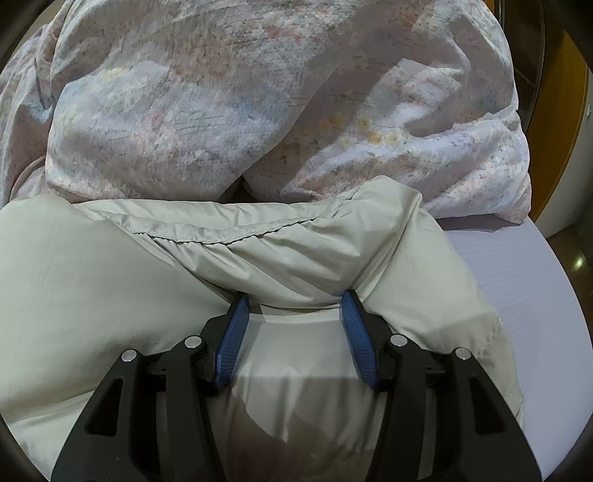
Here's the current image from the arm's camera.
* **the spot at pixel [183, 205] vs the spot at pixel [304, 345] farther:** The spot at pixel [183, 205]
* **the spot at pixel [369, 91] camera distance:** 5in
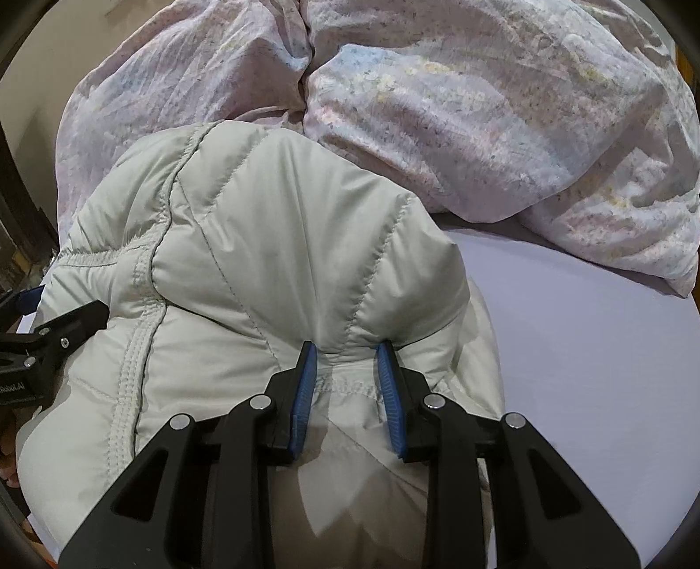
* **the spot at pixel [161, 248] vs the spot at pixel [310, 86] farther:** The spot at pixel [310, 86]
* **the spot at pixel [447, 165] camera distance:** 8in
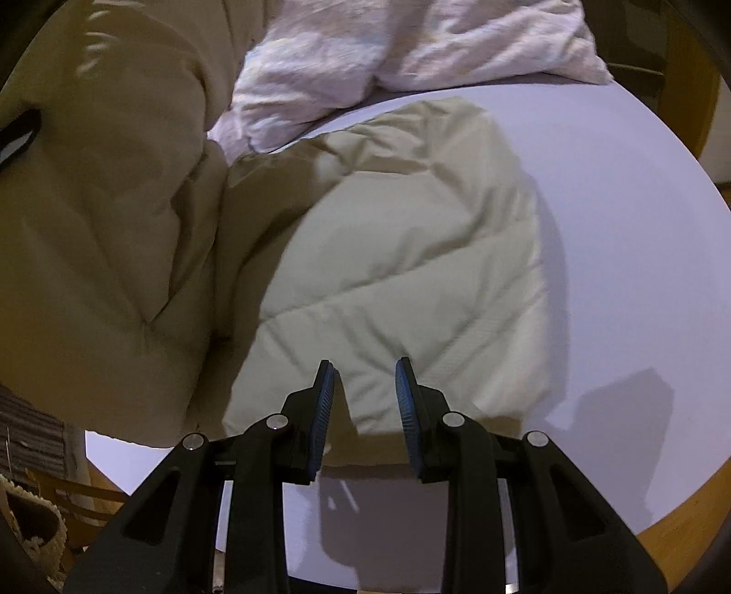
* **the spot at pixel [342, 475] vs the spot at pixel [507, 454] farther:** The spot at pixel [342, 475]
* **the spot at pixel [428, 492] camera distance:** 5in
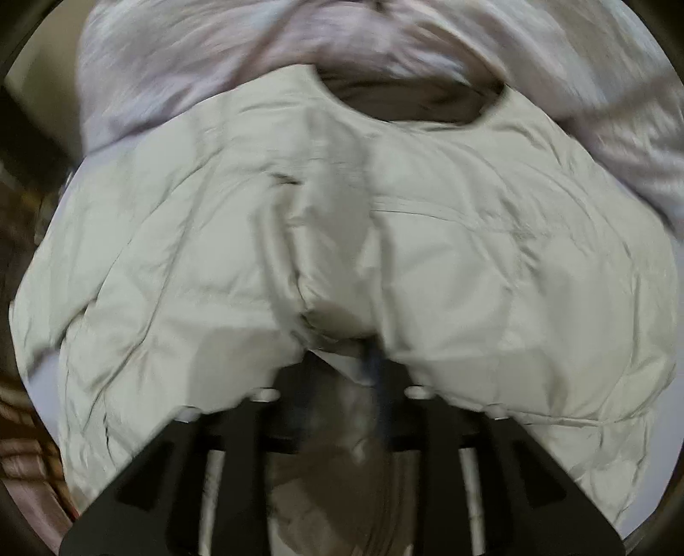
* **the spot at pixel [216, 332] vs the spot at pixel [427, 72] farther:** The spot at pixel [427, 72]
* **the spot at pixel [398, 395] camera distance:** 3in
